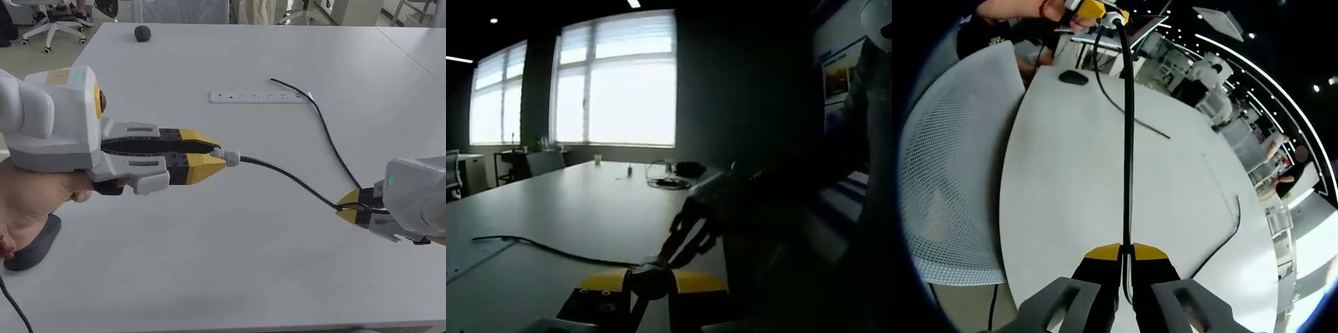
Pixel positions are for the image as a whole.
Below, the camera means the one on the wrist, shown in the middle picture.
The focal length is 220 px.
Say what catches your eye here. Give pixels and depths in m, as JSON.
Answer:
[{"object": "gland", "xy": [652, 280], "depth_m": 0.106}]

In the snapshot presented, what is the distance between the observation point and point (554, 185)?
1.124m

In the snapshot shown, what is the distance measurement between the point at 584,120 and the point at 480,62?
144.41 inches

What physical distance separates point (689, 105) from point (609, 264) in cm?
217.1

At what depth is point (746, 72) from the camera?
85.87 inches

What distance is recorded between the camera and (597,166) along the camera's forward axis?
185.4 centimetres

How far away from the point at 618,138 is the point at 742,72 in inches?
67.91

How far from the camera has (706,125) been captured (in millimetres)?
2375

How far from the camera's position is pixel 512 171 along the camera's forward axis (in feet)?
8.845

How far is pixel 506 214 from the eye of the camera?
64.8 centimetres

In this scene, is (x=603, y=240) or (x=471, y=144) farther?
(x=471, y=144)

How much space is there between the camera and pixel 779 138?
7.192 feet

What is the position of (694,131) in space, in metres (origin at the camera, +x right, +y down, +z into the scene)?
(0.291, -0.403, 2.414)

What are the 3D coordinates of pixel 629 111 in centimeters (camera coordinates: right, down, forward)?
(-47.3, -68.9, 259.9)

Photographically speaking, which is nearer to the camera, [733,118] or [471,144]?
[733,118]

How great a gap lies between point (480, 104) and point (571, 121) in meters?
2.801

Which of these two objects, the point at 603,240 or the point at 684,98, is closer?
the point at 603,240

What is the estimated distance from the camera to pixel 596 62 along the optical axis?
2.602 metres
